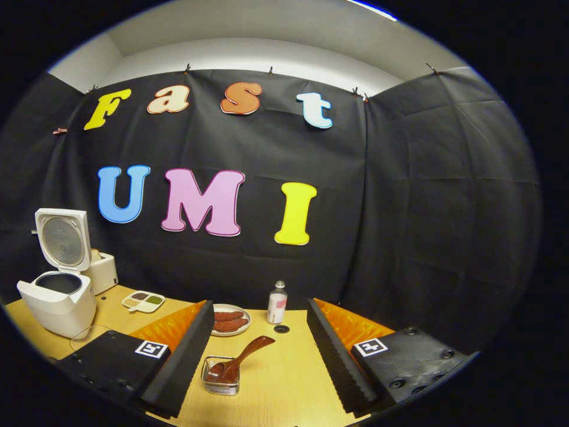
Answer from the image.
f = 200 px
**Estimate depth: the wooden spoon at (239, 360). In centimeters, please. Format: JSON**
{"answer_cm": 25.9}

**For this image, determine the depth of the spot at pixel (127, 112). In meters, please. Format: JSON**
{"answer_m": 0.610}

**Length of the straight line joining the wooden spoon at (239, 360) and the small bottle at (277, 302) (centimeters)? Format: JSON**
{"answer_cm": 31.1}

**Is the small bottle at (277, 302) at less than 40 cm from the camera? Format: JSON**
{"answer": false}

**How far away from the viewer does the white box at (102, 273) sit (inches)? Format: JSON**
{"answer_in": 19.1}

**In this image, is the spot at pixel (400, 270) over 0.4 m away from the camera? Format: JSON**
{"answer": true}

